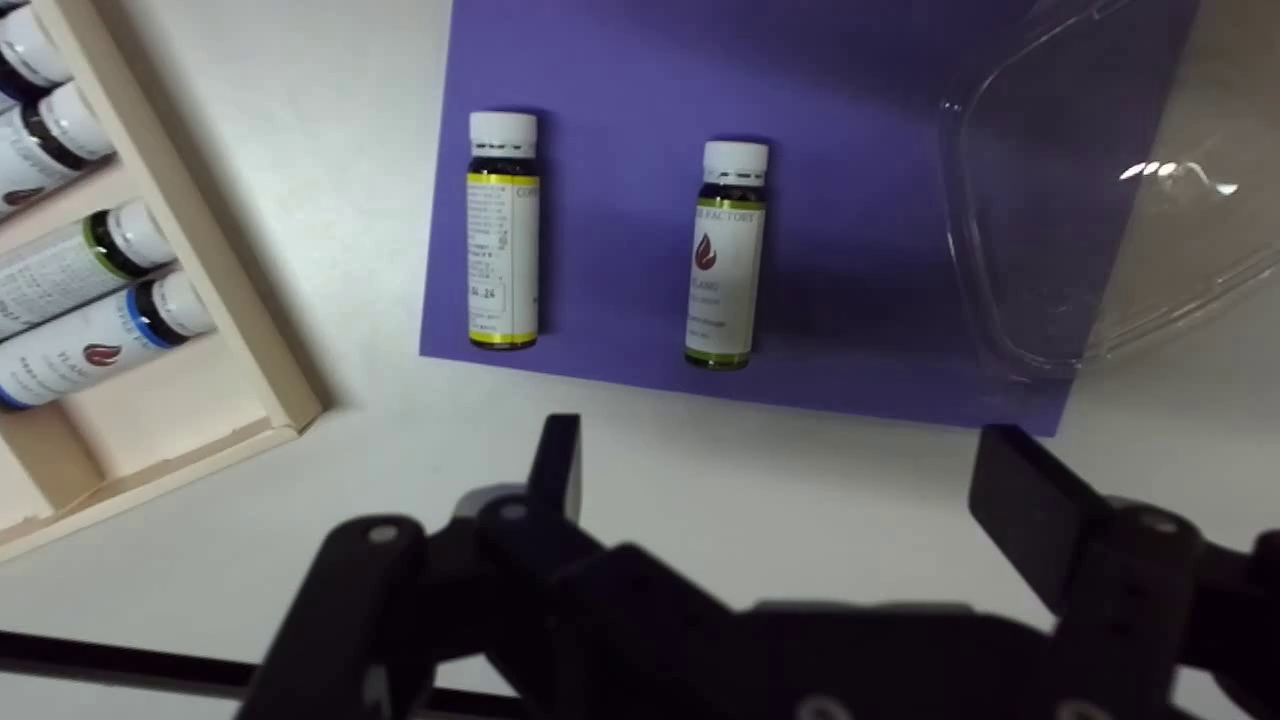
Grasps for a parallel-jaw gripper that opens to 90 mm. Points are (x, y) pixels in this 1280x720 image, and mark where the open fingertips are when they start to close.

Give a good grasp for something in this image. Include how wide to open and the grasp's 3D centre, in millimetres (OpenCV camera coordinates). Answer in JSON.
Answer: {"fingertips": [[442, 227], [571, 235]], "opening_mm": 45, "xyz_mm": [-48, -47, 259]}

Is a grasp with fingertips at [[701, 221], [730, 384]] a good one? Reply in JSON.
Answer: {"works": false, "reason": "finger_hits_object"}

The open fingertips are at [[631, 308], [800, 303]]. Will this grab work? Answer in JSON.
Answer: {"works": true}

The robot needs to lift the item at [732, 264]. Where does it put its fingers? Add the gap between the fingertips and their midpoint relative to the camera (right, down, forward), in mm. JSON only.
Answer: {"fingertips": [[658, 252], [783, 257]], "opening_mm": 46, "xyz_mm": [28, -40, 268]}

